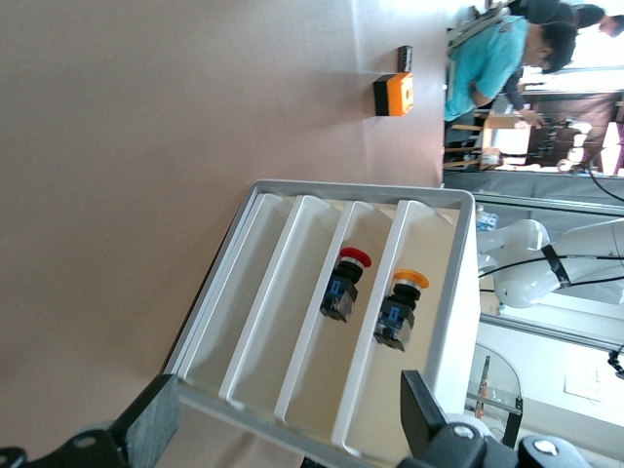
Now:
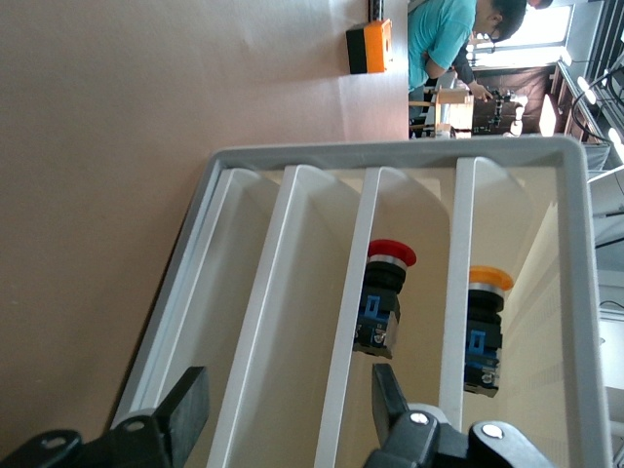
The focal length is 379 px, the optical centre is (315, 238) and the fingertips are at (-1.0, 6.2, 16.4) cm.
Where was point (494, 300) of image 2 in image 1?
[414, 292]
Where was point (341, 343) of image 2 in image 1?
[313, 306]
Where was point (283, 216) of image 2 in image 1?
[290, 228]
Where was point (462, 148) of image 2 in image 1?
[404, 193]
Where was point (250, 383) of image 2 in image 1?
[258, 331]
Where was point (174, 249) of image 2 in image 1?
[221, 244]
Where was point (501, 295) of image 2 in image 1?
[419, 290]
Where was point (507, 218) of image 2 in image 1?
[439, 242]
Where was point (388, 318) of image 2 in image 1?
[343, 295]
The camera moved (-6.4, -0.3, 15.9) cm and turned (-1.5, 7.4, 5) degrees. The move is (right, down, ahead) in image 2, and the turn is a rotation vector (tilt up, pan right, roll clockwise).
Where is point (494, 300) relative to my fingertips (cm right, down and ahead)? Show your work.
Match in image 1: (414, 292)
Lens distortion: small
With the camera's turn undone = (414, 292) rotated by (1.5, -7.4, -5) degrees = (367, 274)
Parallax in x = 367 − 494 = -127 px
Pixels from centre = 367 − 315 = 52 px
Depth = (focal length × move right − pixels from centre × move ahead) ÷ parallax = (379 × (-6.4) − 52 × 15.9) ÷ (-127) = (-2425.6 − 826.8) ÷ (-127) = -3252.4 ÷ (-127) = 25.6 cm
Right of the camera ≈ 12.3 cm
Down from the camera ≈ 4.3 cm
From the fingertips = (right, down, depth) − fingertips = (12.3, 4.3, 25.6) − (-1.0, 6.2, 16.4) = (13.3, -1.9, 9.2) cm
Is that point where the fingertips would close? no
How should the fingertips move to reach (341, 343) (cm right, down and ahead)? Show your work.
Match in image 1: (313, 306)
Lens distortion: small
With the camera's turn undone = (313, 306) rotated by (1.5, -7.4, -5) degrees = (269, 298)
Parallax in x = 269 − 341 = -72 px
Pixels from centre = 269 − 315 = -46 px
Depth = (focal length × move right − pixels from centre × move ahead) ÷ parallax = (379 × (-6.4) − (-46) × 15.9) ÷ (-72) = (-2425.6 − (-731.4)) ÷ (-72) = -1694.2 ÷ (-72) = 23.5 cm
Right of the camera = (x − centre x) × depth ÷ focal length = (341 − 315) × 23.5 ÷ 379 = 1.6 cm
Down from the camera = (y − centre y) × depth ÷ focal length = (343 − 238) × 23.5 ÷ 379 = 6.5 cm
From the fingertips = (right, down, depth) − fingertips = (1.6, 6.5, 23.5) − (-1.0, 6.2, 16.4) = (2.6, 0.3, 7.1) cm
Is that point where the fingertips would close? no
